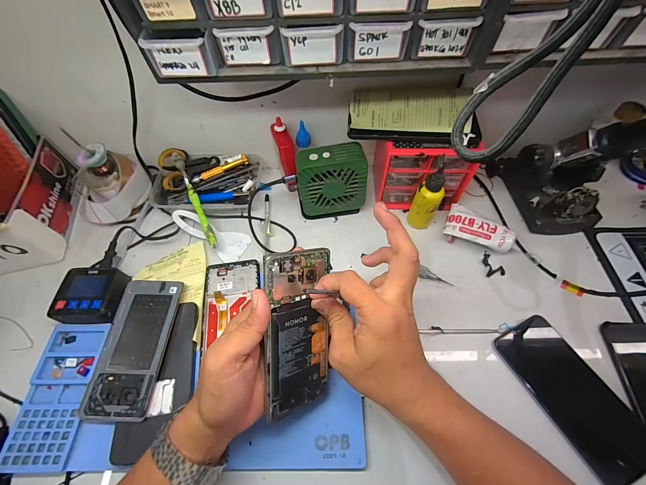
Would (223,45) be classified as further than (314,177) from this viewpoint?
No

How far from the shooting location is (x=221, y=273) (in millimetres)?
408

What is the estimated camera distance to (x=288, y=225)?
460mm

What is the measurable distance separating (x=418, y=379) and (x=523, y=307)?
238 millimetres

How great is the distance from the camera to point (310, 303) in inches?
11.17

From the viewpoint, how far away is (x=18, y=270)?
0.42 m

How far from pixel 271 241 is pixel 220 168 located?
0.15 meters

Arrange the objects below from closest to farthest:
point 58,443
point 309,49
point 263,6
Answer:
point 263,6 → point 309,49 → point 58,443

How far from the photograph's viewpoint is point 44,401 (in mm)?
330

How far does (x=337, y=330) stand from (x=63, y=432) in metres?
0.33

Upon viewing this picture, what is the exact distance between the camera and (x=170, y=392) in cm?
32.6

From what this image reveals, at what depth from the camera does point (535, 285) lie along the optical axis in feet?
1.30

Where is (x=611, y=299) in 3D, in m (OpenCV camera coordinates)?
(0.383, 0.075, 0.386)

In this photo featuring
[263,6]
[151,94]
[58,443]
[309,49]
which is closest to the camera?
[263,6]

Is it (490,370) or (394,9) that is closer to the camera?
(394,9)

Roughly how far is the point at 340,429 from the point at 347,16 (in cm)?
39.1

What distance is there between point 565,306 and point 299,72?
43.7 cm

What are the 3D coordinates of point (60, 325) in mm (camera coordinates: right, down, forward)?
(-332, 105, 367)

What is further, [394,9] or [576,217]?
[576,217]

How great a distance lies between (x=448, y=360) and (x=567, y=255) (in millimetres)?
251

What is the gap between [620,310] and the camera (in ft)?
1.25

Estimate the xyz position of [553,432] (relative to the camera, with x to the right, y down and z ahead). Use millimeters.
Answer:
(248, 203, 312)

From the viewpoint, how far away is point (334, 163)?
0.38 metres
